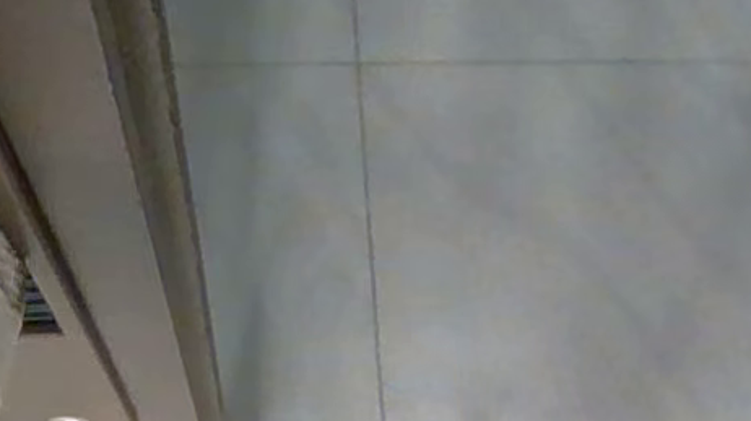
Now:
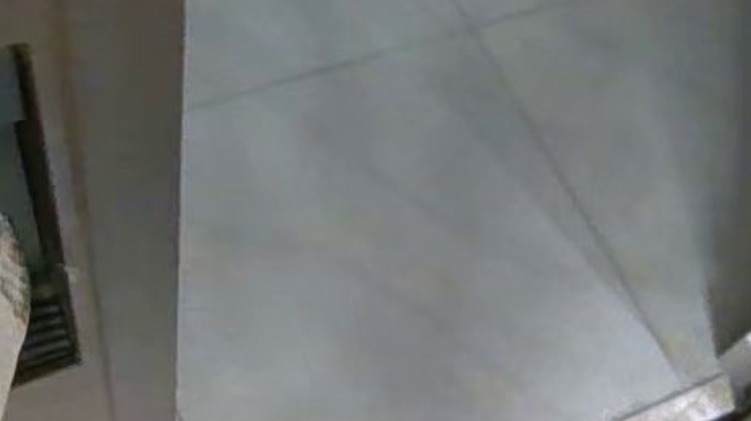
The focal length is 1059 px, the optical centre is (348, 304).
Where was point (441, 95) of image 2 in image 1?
[743, 122]
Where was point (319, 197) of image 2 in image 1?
[582, 188]
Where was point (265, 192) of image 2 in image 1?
[530, 167]
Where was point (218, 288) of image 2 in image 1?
[454, 246]
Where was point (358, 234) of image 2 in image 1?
[608, 237]
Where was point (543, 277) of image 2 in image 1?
out of view
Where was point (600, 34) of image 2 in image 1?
out of view
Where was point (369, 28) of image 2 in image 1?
[691, 33]
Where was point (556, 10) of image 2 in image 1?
out of view
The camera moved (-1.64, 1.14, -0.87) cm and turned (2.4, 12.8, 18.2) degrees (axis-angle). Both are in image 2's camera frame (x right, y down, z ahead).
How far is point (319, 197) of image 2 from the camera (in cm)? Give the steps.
Match in image 1: (582, 188)
Lens distortion: small
Corrected for the turn = (582, 188) rotated by (-2.4, -12.8, -18.2) degrees = (306, 205)
Parallax in x = 306 - 319 = -13 px
Pixels from centre = 306 - 348 = -42 px
Depth = (focal length * move right - pixels from centre * move ahead) / parallax = (1059 * (-1.64) - (-42) * (-0.87)) / (-13) = (-1736.76 - 36.54) / (-13) = -1773.3 / (-13) = 136.4 cm
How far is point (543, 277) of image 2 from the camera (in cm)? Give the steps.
Match in image 1: out of view, so can't triangulate
Depth ~ 135.9 cm
